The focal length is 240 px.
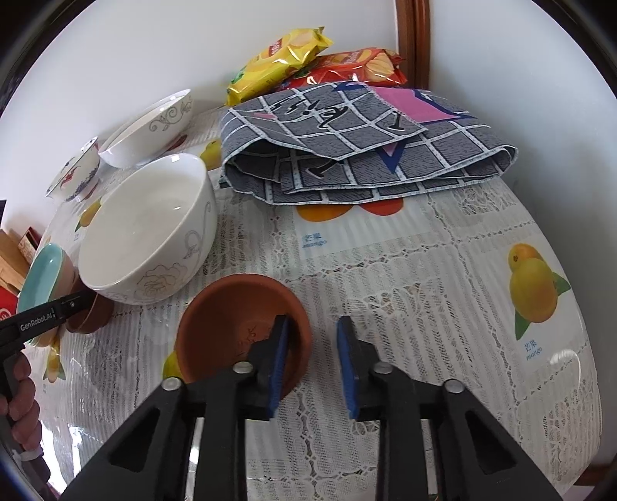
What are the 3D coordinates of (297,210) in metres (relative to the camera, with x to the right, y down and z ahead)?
(-0.012, -0.040, 0.178)

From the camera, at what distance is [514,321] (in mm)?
112

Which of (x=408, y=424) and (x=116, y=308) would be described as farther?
(x=116, y=308)

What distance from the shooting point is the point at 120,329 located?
146mm

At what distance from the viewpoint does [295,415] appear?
4.23 inches

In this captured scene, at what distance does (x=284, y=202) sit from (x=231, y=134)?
0.227 feet

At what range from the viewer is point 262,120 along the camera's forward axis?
0.612ft

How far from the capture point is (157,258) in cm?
10.3

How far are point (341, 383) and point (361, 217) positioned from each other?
0.114 metres

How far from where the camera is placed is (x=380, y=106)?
197 millimetres

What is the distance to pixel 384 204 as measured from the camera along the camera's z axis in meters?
0.174

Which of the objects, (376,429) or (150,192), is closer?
(376,429)

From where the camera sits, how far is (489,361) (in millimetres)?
104

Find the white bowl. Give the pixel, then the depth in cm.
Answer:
(150, 231), 17.4 cm

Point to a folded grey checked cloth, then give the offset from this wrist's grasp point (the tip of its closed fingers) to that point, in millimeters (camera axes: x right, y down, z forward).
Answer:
(363, 147), offset (38, -129, 41)

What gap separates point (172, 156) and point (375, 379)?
0.667ft

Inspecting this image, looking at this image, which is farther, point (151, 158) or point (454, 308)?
point (151, 158)

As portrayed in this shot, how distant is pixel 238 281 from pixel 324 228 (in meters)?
0.075

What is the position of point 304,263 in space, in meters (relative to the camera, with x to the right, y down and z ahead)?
(-0.006, 0.001, 0.156)
